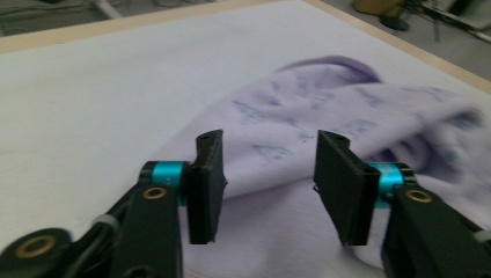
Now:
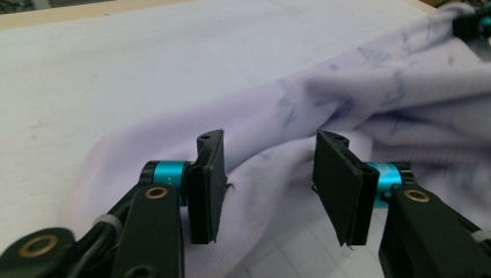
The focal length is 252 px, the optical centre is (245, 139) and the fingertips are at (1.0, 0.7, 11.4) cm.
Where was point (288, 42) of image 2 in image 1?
[240, 63]
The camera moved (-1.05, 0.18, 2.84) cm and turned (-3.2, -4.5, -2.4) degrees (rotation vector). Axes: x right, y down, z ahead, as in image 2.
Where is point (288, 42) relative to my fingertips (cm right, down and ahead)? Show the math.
Same point in image 1: (240, 63)
Lens distortion: too large to triangulate
Depth ≈ 25.6 cm
Right of the camera = (x - centre x) * depth / focal length = (288 - 245) * 25.6 / 252 = 4.4 cm
Down from the camera = (y - centre y) * depth / focal length = (42 - 139) * 25.6 / 252 = -9.9 cm
Offset = (right, down, depth) - fingertips = (4.4, -9.9, 25.6) - (1.0, 0.7, 11.4) = (3.4, -10.6, 14.2) cm
Between the fingers? no
